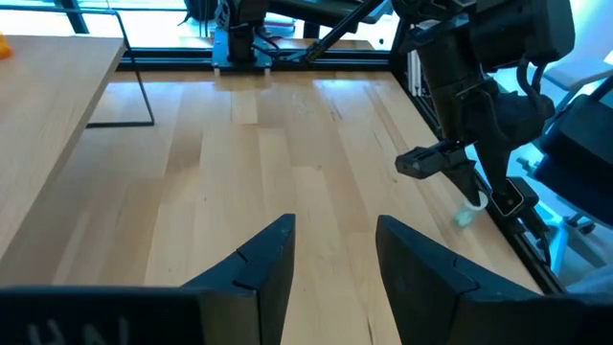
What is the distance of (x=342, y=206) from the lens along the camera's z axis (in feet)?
1.48

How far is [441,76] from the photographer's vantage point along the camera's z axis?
33.7 centimetres

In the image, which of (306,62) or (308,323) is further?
(306,62)

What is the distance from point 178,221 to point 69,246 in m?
0.12

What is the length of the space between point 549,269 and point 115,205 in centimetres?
58.1

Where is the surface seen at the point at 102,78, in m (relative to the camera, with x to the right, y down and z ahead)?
(-0.238, -0.112, 0.353)

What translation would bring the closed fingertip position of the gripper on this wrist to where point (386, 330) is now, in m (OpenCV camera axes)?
(0.073, 0.148, 0.223)

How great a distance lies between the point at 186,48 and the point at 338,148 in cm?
44.6

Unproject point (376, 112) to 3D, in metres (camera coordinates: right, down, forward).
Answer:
(0.139, -0.130, 0.642)

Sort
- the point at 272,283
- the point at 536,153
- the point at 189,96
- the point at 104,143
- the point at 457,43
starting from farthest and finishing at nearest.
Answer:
1. the point at 536,153
2. the point at 189,96
3. the point at 104,143
4. the point at 457,43
5. the point at 272,283

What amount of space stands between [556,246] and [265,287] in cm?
146.8

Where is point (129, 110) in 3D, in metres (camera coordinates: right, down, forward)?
(-0.327, -0.117, 0.560)

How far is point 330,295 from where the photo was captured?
1.161 feet

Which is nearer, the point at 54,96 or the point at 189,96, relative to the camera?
the point at 54,96

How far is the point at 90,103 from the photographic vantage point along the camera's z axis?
32.6 centimetres

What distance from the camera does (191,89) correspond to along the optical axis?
0.63 m

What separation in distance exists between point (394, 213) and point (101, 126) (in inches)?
19.67

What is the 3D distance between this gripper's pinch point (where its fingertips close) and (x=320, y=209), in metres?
0.34

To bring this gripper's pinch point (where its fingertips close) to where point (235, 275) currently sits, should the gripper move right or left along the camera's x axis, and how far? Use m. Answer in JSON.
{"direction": "left", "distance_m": 0.025}

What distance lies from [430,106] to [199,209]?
1.695 feet

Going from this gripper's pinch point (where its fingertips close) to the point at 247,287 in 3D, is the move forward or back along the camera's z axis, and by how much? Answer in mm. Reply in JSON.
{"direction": "back", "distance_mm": 51}

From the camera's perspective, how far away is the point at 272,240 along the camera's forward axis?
8.2 cm

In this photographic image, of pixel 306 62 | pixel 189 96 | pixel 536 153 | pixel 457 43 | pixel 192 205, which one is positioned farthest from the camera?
pixel 536 153

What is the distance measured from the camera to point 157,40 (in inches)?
28.76

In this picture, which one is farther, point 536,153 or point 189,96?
point 536,153

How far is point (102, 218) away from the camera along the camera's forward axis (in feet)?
1.30

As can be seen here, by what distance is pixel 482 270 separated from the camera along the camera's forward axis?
0.07 m
